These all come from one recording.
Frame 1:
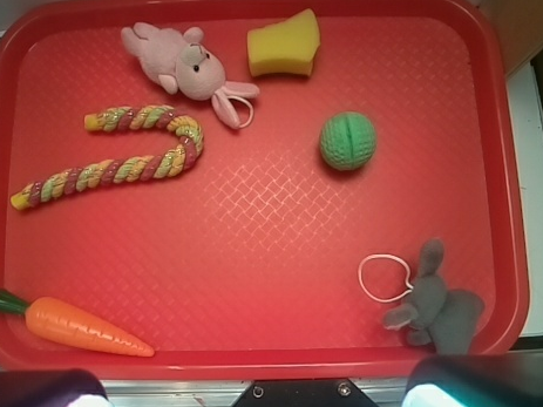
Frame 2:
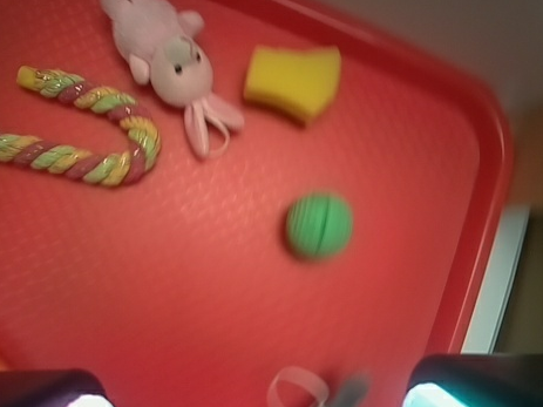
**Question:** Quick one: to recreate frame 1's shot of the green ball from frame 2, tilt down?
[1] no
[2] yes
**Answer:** [2] yes

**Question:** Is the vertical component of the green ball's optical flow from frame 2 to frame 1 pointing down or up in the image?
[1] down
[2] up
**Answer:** [2] up

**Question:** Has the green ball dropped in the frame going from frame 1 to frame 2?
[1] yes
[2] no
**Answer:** [1] yes

